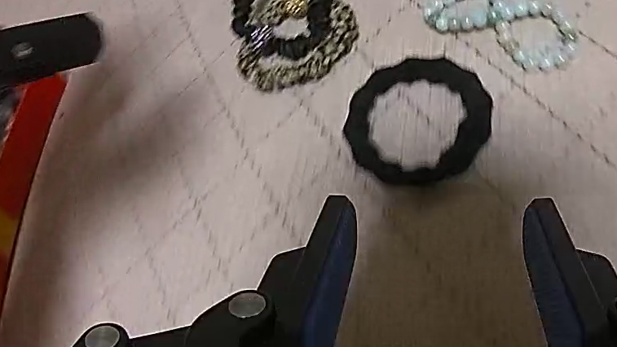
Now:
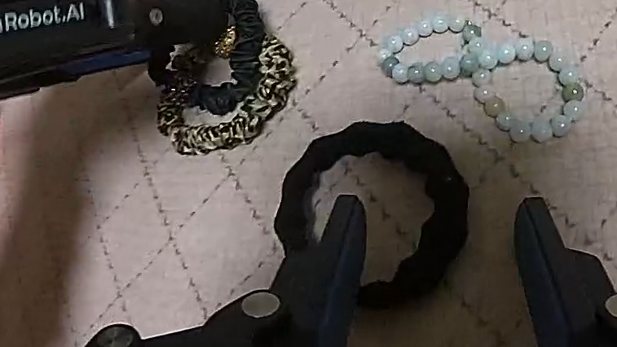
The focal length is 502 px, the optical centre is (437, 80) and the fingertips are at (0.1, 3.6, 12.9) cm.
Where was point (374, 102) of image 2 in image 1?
[421, 46]
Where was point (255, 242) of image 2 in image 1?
[323, 152]
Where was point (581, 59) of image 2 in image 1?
[576, 15]
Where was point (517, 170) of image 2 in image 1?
[528, 90]
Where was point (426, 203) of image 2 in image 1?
[460, 112]
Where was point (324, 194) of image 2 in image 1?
[380, 113]
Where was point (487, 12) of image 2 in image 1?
out of view
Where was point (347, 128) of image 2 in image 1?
[401, 62]
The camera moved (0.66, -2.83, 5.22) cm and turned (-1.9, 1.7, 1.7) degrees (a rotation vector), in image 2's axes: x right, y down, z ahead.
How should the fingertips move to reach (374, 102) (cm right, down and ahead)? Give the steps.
Same point in image 1: (421, 46)
Lens distortion: small
With the camera's turn undone = (421, 46) rotated by (1.9, -1.7, -1.7) degrees = (405, 30)
Disparity in y = 30 - 102 = -72 px
Pixels from centre = 30 - 80 = -50 px
Depth = (focal length * move down - pixels from centre * move ahead) / disparity = (502 * (-2.83) - (-50) * 5.22) / (-72) = (-1420.66 - (-261)) / (-72) = -1159.66 / (-72) = 16.1 cm
Right of the camera = (x - centre x) * depth / focal length = (374 - 437) * 16.1 / 502 = -2.0 cm
Down from the camera = (y - centre y) * depth / focal length = (102 - 80) * 16.1 / 502 = 0.7 cm
Offset = (right, down, depth) - fingertips = (-2.0, 0.7, 16.1) - (0.1, 3.6, 12.9) = (-2.1, -2.9, 3.2) cm
Is that point where the fingertips would close? no
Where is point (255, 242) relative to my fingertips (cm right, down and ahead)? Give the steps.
Same point in image 1: (323, 152)
Lens distortion: too large to triangulate
Depth: about 14.6 cm
Right of the camera: about -5.8 cm
Down from the camera: about 5.2 cm
Offset = (right, down, depth) - fingertips = (-5.8, 5.2, 14.6) - (0.1, 3.6, 12.9) = (-5.9, 1.6, 1.7) cm
Is that point where the fingertips would close? no
